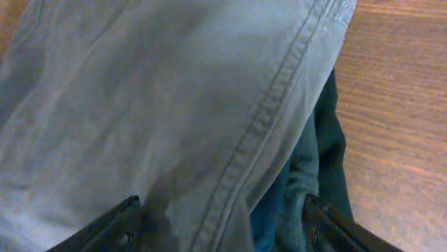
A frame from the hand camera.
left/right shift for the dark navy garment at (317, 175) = right: 62 millimeters
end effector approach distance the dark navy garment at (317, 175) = 47 millimeters
